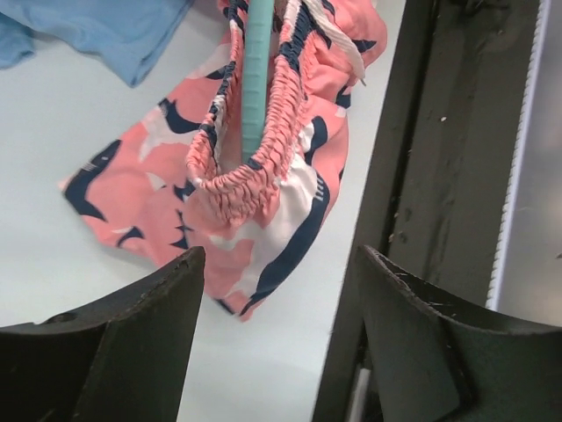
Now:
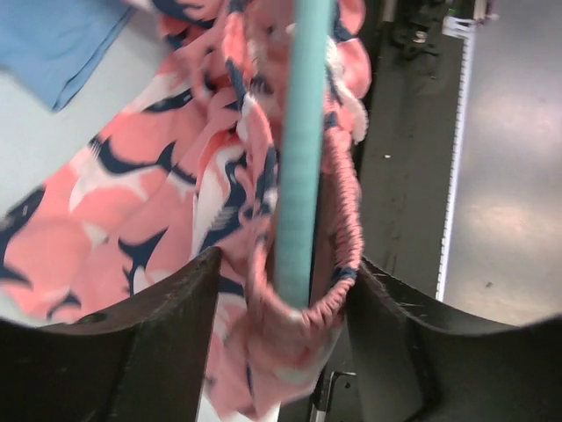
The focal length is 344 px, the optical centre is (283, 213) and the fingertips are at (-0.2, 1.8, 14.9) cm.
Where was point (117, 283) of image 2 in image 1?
[171, 222]
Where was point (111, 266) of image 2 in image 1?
[167, 208]
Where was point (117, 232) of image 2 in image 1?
[173, 181]
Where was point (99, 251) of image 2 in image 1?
[159, 195]
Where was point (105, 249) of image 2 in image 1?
[163, 193]
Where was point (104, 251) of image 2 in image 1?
[162, 194]
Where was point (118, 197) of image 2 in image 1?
[177, 152]
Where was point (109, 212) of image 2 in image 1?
[169, 164]
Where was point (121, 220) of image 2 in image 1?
[178, 171]
